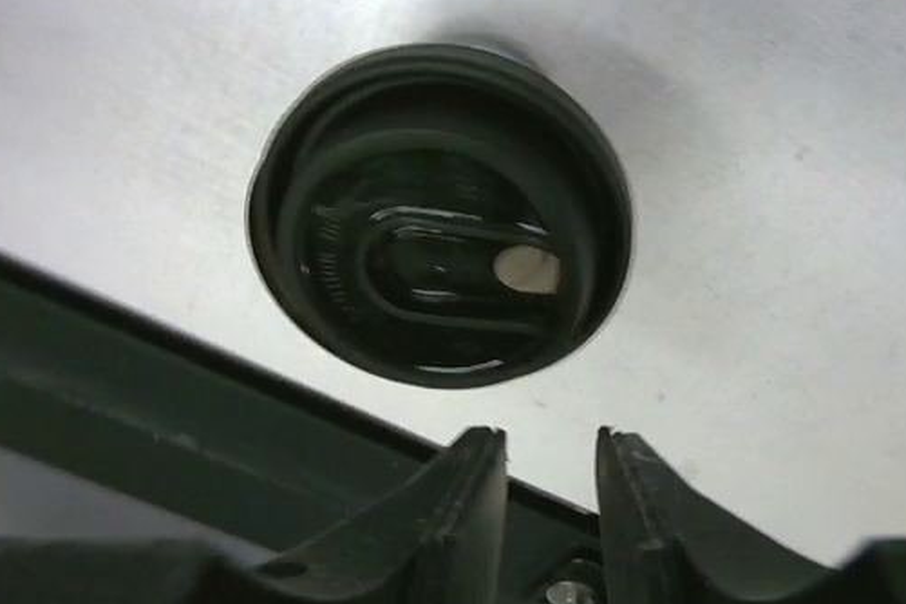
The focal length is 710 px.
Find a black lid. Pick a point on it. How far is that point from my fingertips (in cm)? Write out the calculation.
Where the fingertips would meet: pixel (539, 389), depth: about 14.9 cm
Black lid: pixel (438, 210), depth: about 15.2 cm
Ahead = object depth - fingertip depth = 15.2 - 14.9 = 0.3 cm
Right of the fingertips: about -2.2 cm
Down from the fingertips: about -3.8 cm
Straight-line distance = sqrt(ahead^2 + right^2 + down^2) = sqrt(0.3^2 + (-2.2)^2 + (-3.8)^2) = 4.4 cm
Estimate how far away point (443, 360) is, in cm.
18.1
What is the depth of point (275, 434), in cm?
37.8
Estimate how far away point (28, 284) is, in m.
0.328
